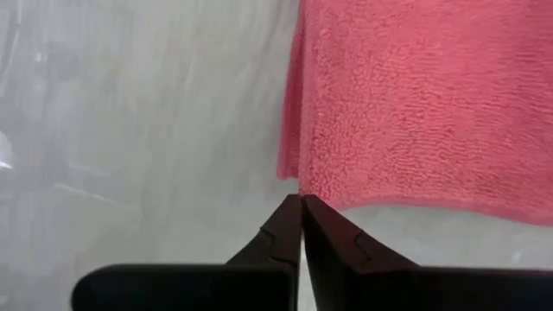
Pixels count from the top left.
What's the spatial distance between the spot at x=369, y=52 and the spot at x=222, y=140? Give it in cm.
8.5 centimetres
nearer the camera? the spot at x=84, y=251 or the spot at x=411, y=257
the spot at x=411, y=257
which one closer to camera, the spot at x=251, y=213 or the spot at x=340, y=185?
the spot at x=340, y=185
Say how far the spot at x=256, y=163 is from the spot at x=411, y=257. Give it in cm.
9.6 centimetres
